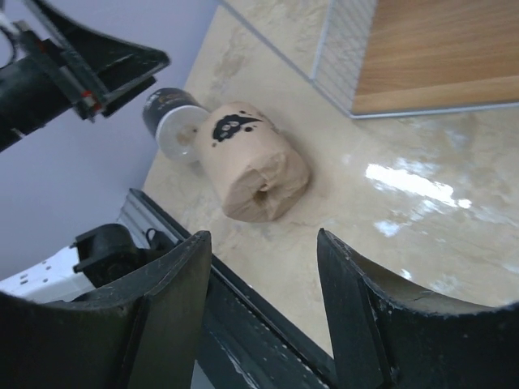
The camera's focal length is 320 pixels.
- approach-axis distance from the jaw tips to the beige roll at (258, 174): 15.3 centimeters
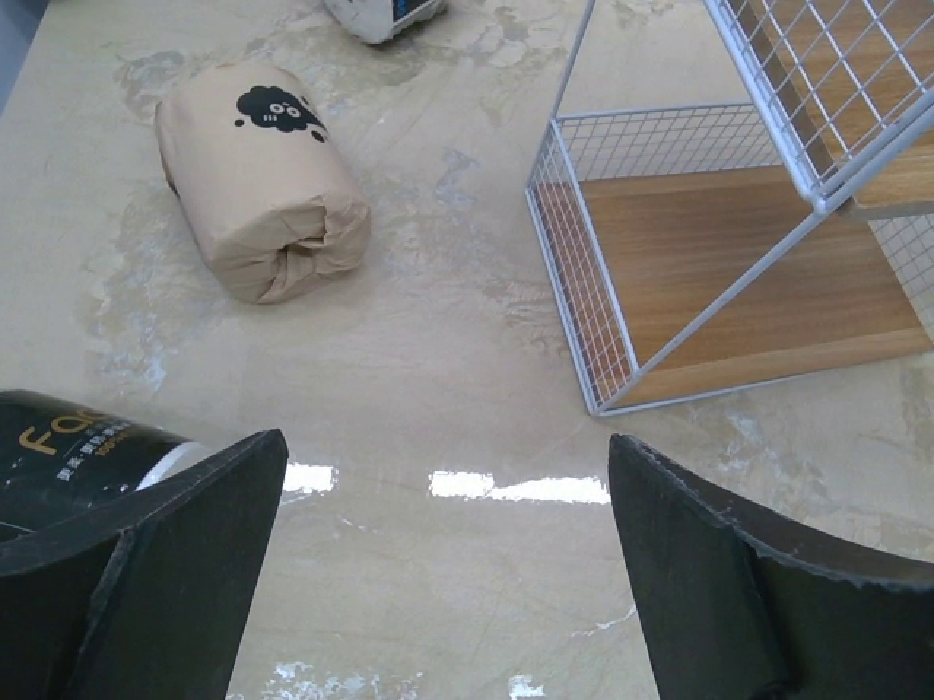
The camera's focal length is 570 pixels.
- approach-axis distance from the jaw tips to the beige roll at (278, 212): 19.5 centimeters
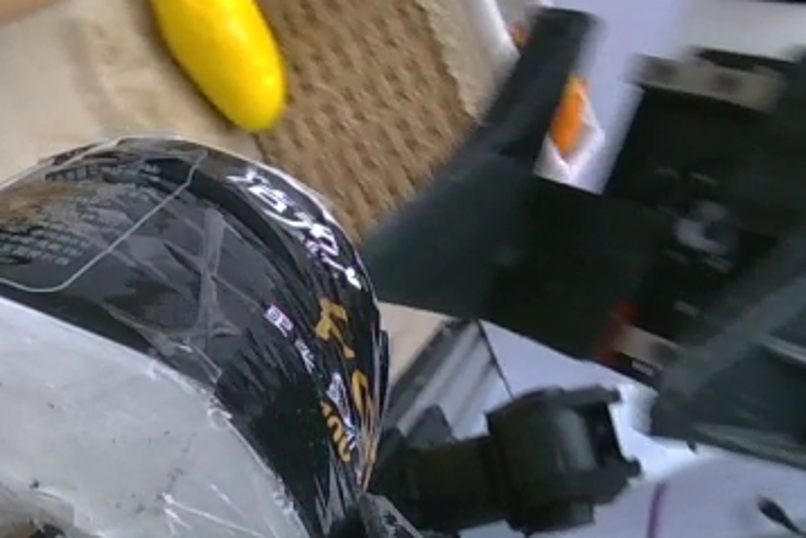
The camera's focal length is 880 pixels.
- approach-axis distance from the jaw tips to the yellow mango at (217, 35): 40.9 centimeters
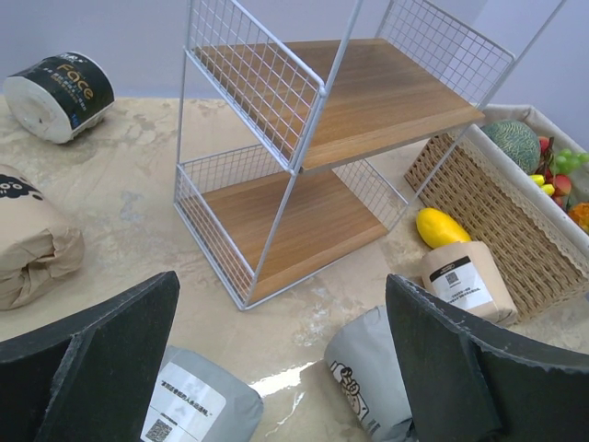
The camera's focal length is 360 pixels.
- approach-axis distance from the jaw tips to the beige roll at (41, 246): 13.5 centimeters
